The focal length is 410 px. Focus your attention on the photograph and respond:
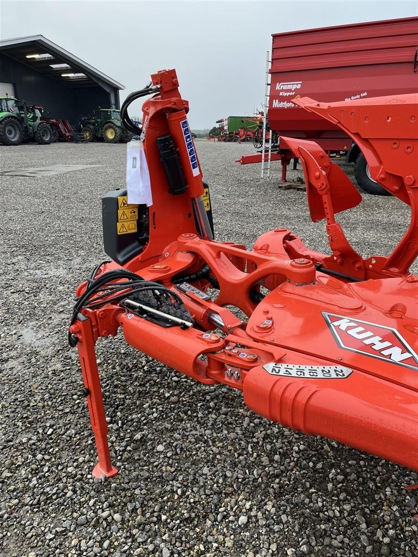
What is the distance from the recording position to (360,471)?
2.01 metres

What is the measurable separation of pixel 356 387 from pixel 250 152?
18458 mm

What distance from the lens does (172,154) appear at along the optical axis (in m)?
2.69

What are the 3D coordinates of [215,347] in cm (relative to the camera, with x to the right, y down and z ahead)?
(3, 29, 174)

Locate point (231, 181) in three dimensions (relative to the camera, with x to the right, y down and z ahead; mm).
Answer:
(545, -2332, 9938)

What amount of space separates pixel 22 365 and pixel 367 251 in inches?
163

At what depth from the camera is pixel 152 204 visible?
2.80m

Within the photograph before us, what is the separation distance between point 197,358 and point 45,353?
5.56 feet

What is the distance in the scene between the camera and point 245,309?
249 centimetres

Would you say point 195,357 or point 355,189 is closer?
point 195,357

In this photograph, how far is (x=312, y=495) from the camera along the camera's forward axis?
1.88 meters

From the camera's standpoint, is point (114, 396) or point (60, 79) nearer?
point (114, 396)

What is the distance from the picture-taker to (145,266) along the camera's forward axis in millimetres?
2869

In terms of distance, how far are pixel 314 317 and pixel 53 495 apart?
4.78 ft

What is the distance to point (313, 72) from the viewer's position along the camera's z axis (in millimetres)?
7750

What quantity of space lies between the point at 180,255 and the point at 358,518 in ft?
5.76

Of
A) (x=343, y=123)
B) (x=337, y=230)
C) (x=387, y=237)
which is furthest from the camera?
(x=387, y=237)

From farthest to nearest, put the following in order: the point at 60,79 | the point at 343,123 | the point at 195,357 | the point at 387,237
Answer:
the point at 60,79
the point at 387,237
the point at 343,123
the point at 195,357

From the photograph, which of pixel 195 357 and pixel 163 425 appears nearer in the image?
pixel 195 357

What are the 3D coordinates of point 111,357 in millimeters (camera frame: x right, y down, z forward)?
(-697, 565, 2938)

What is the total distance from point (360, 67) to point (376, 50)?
0.34 meters

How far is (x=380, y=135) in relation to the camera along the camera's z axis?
192 centimetres

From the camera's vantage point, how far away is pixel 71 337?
197 cm
